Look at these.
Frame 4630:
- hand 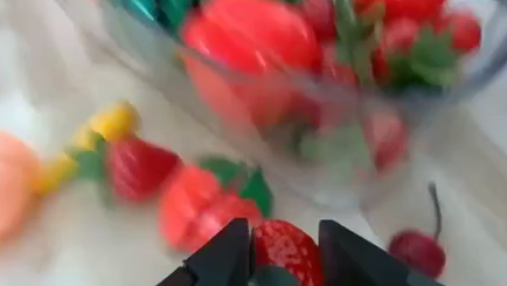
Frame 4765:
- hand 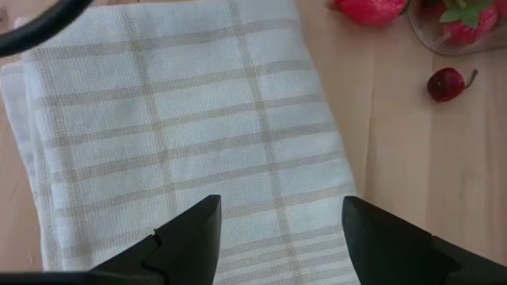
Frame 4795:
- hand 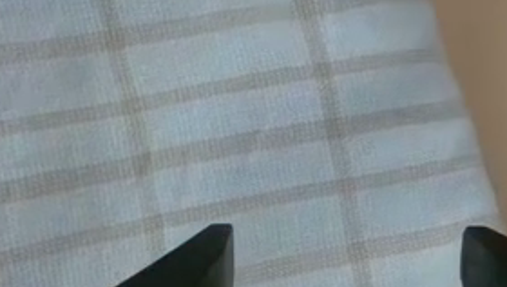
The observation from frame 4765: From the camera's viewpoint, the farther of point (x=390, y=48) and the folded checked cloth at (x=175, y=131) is point (x=390, y=48).
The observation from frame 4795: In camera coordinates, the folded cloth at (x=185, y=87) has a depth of 0.186 m.
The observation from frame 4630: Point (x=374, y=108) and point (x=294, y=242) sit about 0.080 m from each other.
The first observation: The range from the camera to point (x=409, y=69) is 0.177 m.
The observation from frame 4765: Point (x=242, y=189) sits 0.182 m from the camera.
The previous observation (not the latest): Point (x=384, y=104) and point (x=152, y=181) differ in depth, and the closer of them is point (x=152, y=181).
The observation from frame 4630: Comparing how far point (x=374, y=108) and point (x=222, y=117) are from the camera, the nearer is point (x=374, y=108).
